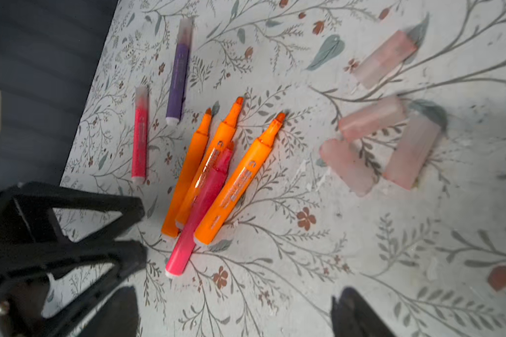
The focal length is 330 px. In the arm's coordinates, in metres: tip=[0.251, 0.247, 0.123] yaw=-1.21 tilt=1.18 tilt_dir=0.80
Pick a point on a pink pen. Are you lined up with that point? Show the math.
Pink pen: at (215, 179)
Going straight down, the gripper lands at: (400, 316)
Error right in the picture ~ -0.127 m
Error up in the picture ~ 0.094 m
Picture right, in the arm's axes = (cos(yaw), sin(yaw)) = (cos(-1.21), sin(-1.21)) = (0.353, -0.936)
Picture up, in the arm's axes = (-sin(yaw), cos(yaw)) = (0.936, 0.353)
Move = error right * picture right + error up * picture up = -0.127 * (0.353, -0.936) + 0.094 * (0.936, 0.353) = (0.043, 0.152) m
Goal = tip + move = (0.251, 0.247) + (0.043, 0.152) = (0.294, 0.399) m
Distance to move = sqrt(0.043**2 + 0.152**2) = 0.158 m
Lined up (within 0.02 m)? 0.158 >= 0.02, so no
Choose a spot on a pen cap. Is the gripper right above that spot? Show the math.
Pen cap: at (395, 50)
Going straight down, the gripper lands at: (400, 316)
Error right in the picture ~ 0.034 m
Error up in the picture ~ 0.127 m
Picture right, in the arm's axes = (cos(yaw), sin(yaw)) = (cos(-1.21), sin(-1.21)) = (0.353, -0.936)
Picture up, in the arm's axes = (-sin(yaw), cos(yaw)) = (0.936, 0.353)
Move = error right * picture right + error up * picture up = 0.034 * (0.353, -0.936) + 0.127 * (0.936, 0.353) = (0.131, 0.013) m
Goal = tip + move = (0.251, 0.247) + (0.131, 0.013) = (0.382, 0.260) m
Distance to move = sqrt(0.131**2 + 0.013**2) = 0.132 m
Lined up (within 0.02 m)? 0.132 >= 0.02, so no
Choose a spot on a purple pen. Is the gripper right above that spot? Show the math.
Purple pen: at (179, 70)
Going straight down, the gripper lands at: (400, 316)
Error right in the picture ~ -0.194 m
Error up in the picture ~ 0.234 m
Picture right, in the arm's axes = (cos(yaw), sin(yaw)) = (cos(-1.21), sin(-1.21)) = (0.353, -0.936)
Picture up, in the arm's axes = (-sin(yaw), cos(yaw)) = (0.936, 0.353)
Move = error right * picture right + error up * picture up = -0.194 * (0.353, -0.936) + 0.234 * (0.936, 0.353) = (0.151, 0.264) m
Goal = tip + move = (0.251, 0.247) + (0.151, 0.264) = (0.402, 0.511) m
Distance to move = sqrt(0.151**2 + 0.264**2) = 0.304 m
Lined up (within 0.02 m)? 0.304 >= 0.02, so no
